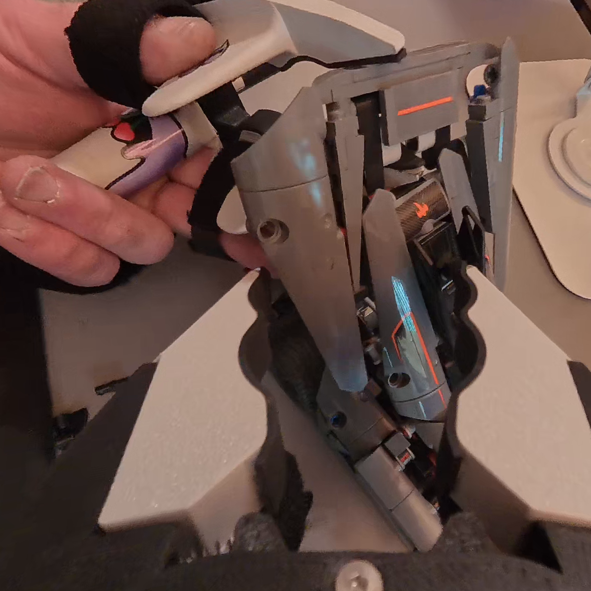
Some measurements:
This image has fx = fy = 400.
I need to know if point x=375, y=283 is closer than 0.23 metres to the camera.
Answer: Yes.
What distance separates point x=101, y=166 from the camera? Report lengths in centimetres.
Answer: 16.8 centimetres.
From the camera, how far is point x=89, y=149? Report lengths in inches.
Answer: 6.7 inches.
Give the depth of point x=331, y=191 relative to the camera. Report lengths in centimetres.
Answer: 11.9 centimetres.
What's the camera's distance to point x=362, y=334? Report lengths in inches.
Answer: 5.6 inches.
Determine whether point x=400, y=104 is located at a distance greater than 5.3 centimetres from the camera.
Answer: Yes.
